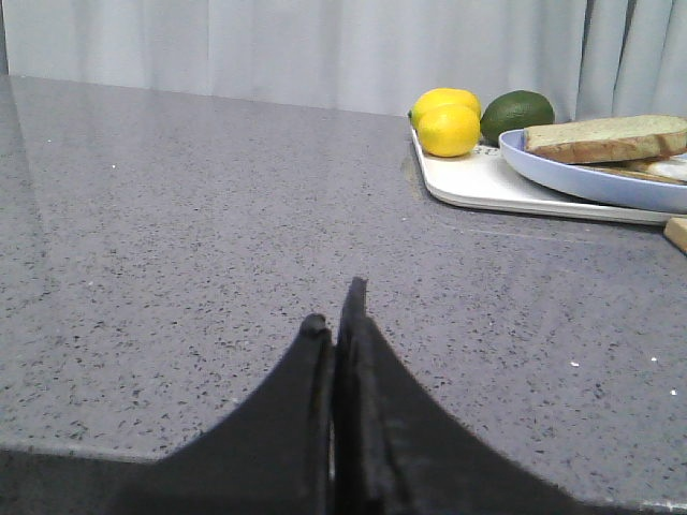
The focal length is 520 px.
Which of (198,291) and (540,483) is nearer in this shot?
(540,483)

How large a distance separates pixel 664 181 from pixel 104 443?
1.493 feet

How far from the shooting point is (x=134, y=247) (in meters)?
0.328

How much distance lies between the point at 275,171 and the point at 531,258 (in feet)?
0.793

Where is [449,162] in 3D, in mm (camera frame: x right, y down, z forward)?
(112, -76, 562)

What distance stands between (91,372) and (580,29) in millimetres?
718

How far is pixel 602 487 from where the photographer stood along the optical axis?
0.193 m

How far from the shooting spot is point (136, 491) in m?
0.054

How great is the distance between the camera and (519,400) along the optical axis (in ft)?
0.759

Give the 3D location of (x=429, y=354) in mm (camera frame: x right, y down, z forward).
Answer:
(41, 59, 255)

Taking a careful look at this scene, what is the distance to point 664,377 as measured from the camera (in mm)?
257

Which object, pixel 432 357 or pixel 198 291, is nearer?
pixel 432 357

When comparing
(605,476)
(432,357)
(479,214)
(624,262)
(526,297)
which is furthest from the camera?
(479,214)

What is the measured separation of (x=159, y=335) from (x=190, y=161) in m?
0.274

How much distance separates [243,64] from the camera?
74.5 cm

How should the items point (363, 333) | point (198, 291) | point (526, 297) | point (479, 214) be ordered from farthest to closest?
1. point (479, 214)
2. point (526, 297)
3. point (198, 291)
4. point (363, 333)

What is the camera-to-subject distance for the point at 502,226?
0.412m

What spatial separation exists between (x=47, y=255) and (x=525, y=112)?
505 millimetres

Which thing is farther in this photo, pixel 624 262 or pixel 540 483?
pixel 624 262

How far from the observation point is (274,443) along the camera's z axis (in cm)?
6.6

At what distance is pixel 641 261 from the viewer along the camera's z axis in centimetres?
37.8

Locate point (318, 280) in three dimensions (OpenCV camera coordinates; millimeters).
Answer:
(-15, 28, 311)

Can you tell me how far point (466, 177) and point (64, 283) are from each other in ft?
1.206
